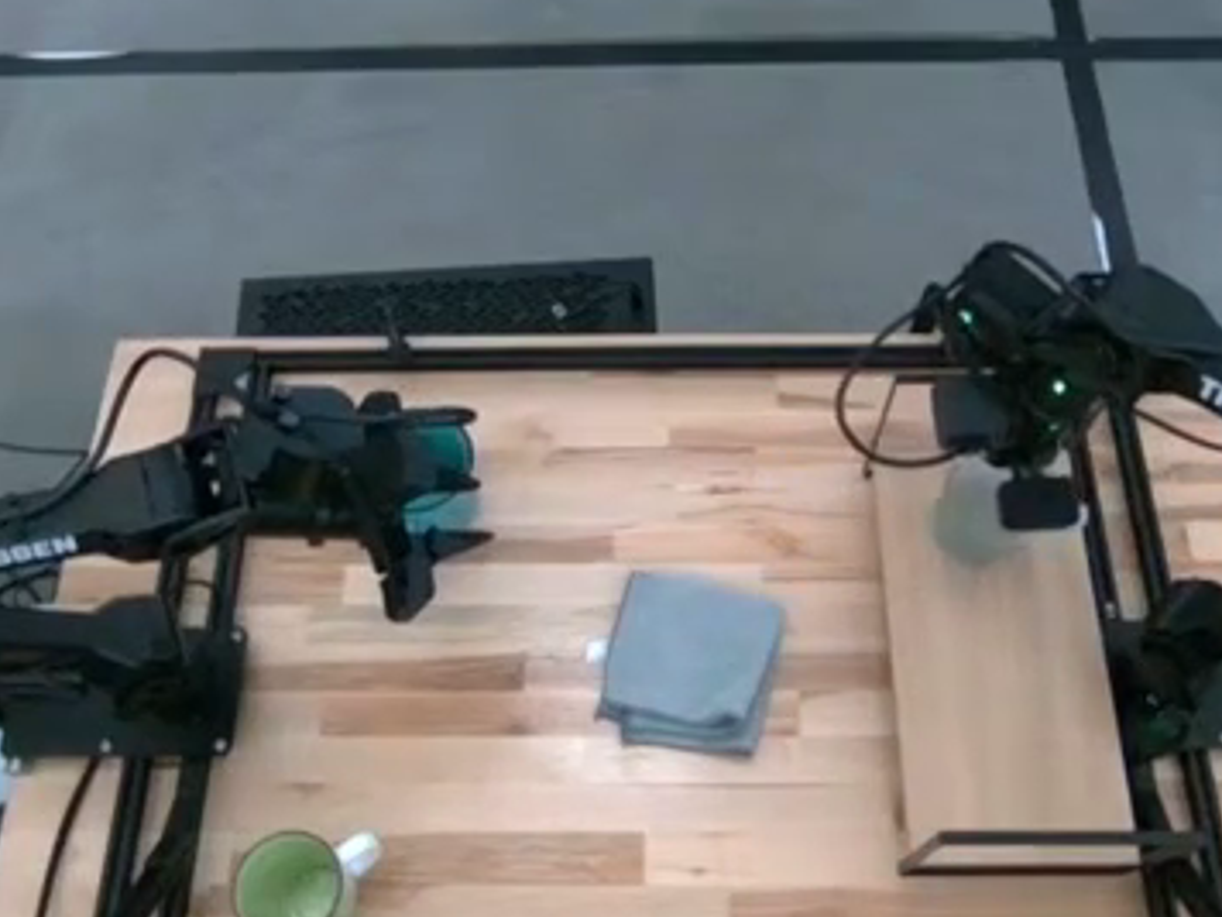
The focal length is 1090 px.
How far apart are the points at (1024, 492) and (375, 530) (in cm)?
51.0
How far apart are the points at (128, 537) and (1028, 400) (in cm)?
65.3
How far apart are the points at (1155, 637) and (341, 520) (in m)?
0.667
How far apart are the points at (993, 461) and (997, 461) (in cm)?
0.3
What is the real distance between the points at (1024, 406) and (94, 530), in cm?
67.4
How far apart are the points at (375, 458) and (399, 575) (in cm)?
8.9
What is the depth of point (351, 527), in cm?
83.1
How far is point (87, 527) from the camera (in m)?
0.725
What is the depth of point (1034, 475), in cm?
87.2
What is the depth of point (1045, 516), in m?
0.866
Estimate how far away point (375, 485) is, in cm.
80.6
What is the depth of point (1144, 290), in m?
0.724
